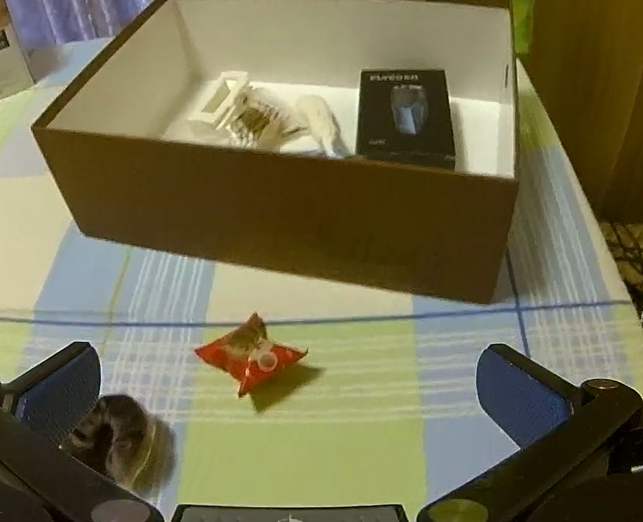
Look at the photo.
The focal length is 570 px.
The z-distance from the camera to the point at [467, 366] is 37.1 cm.
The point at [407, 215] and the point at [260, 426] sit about 16.1 cm from each other.
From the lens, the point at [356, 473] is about 33.2 cm away.
